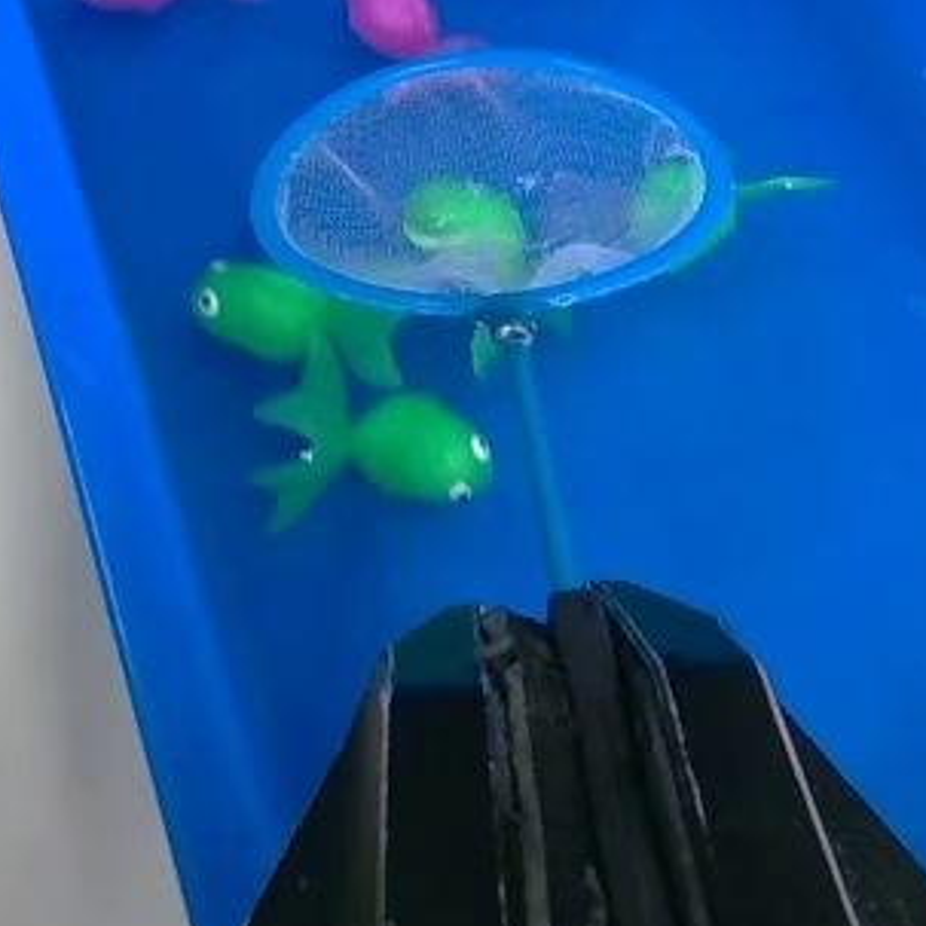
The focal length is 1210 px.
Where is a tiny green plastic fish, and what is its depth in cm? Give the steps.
Position in the image: (456, 218)
Endpoints: (404, 235), (527, 235)
Apparent span = 527 − 404 = 123 px
True span ≈ 1.9 cm
Depth = focal length × true span ÷ apparent span = 1210 × 1.9 ÷ 123 = 18.7 cm
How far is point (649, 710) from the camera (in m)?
0.071
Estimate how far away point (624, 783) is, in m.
0.069
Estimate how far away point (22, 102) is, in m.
0.172
